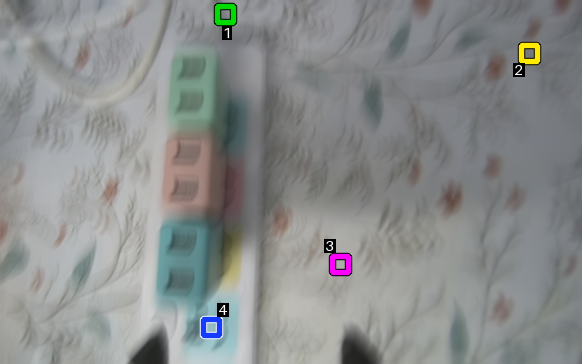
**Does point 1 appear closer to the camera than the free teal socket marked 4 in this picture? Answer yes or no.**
No

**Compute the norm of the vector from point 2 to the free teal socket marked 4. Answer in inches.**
12.0

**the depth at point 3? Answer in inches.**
8.1

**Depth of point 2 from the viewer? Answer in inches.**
9.5

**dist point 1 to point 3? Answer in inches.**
8.4

